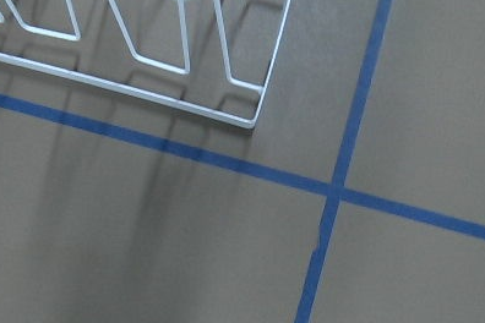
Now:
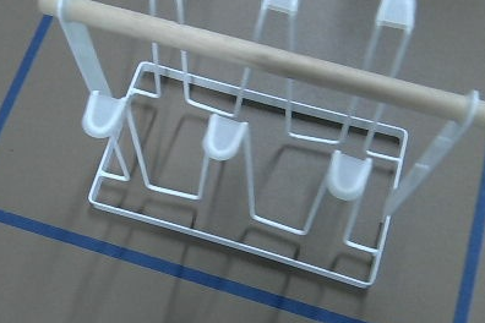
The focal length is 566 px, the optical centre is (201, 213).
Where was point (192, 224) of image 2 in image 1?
[75, 68]
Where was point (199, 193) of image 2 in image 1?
[76, 33]
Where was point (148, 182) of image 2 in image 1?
[23, 22]
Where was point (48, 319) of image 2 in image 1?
out of view
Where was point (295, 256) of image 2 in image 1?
[180, 98]
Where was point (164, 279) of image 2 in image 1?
[47, 126]
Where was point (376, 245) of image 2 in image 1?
[263, 82]
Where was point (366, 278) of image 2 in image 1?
[251, 117]
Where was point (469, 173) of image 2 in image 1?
[364, 5]
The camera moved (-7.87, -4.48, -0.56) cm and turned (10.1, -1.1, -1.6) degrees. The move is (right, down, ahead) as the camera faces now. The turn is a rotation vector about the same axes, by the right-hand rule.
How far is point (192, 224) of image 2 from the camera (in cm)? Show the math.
Match in image 1: (75, 68)
Lens distortion: small
Without the rotation = (75, 68) rotated by (-10.1, 1.1, 1.6) degrees = (92, 168)
Parallax in x = 92 - 192 = -100 px
Pixels from centre = 92 - 201 = -109 px
Depth = (focal length * move right - pixels from centre * move ahead) / parallax = (566 * (-7.87) - (-109) * (-0.56)) / (-100) = (-4454.42 - 61.04) / (-100) = -4515.46 / (-100) = 45.2 cm
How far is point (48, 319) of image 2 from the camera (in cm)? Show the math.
Match in image 1: out of view, so can't triangulate
Depth ≈ 43.6 cm
